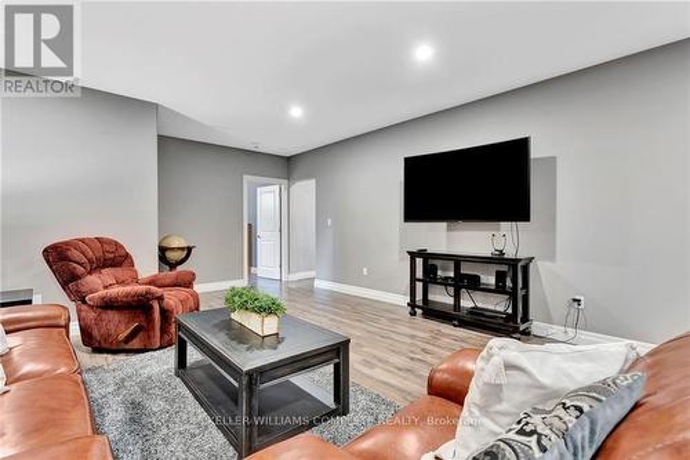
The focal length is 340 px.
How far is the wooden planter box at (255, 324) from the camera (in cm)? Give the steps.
Edges: (230, 317), (279, 324)
Actual span ≈ 29.3 cm
Span in the image = √((279 - 230)² + (324 - 317)²) = 49 px
Depth = focal length × actual span / span in the image = 340 × 29.3 / 49 = 203.3 cm
